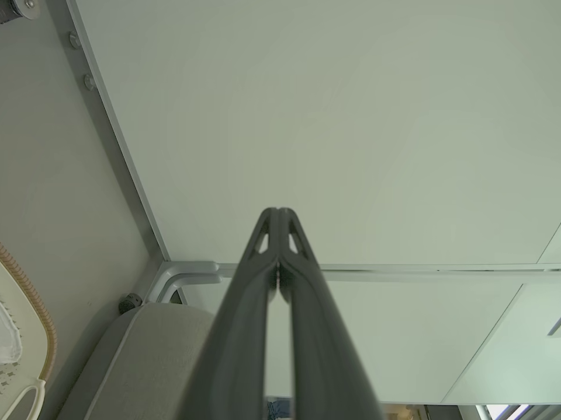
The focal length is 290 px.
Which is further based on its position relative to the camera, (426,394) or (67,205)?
(426,394)

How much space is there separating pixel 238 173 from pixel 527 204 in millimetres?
725

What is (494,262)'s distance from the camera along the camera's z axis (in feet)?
2.770

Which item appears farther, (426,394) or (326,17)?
(426,394)

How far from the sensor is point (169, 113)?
628 mm

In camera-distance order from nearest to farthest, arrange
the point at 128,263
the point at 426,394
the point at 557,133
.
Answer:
1. the point at 557,133
2. the point at 128,263
3. the point at 426,394

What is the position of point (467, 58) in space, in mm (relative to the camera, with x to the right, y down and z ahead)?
(349, -284, 522)

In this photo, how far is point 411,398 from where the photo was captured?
1409mm

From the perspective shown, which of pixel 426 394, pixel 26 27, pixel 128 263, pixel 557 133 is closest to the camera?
pixel 26 27

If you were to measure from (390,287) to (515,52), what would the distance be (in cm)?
68.7

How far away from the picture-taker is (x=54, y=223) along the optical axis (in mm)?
565

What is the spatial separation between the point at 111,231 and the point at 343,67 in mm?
697

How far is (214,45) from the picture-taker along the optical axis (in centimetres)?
54.0

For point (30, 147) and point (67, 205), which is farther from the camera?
point (67, 205)

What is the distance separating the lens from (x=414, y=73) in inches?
21.46

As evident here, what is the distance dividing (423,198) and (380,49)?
1.227 feet

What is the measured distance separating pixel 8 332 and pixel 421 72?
2.662ft

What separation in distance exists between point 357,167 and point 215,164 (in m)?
0.344

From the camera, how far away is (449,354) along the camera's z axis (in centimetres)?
114.8

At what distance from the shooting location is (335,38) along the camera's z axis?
0.521 metres

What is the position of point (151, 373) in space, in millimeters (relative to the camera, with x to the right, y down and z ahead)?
(-259, 330, 568)

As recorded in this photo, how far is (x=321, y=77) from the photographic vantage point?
0.566 meters

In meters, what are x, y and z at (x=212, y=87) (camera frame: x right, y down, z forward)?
(-0.143, -0.260, 0.590)
